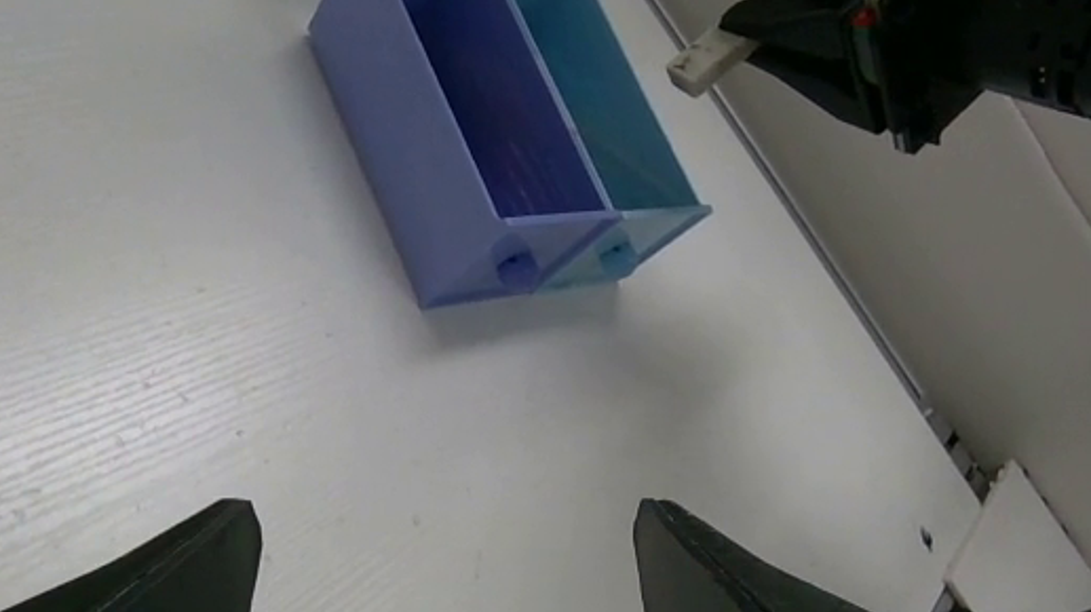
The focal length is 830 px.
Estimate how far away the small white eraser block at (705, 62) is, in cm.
38.8
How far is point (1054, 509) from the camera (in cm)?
67.2
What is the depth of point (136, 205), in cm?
33.7
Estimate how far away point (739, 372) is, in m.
0.523
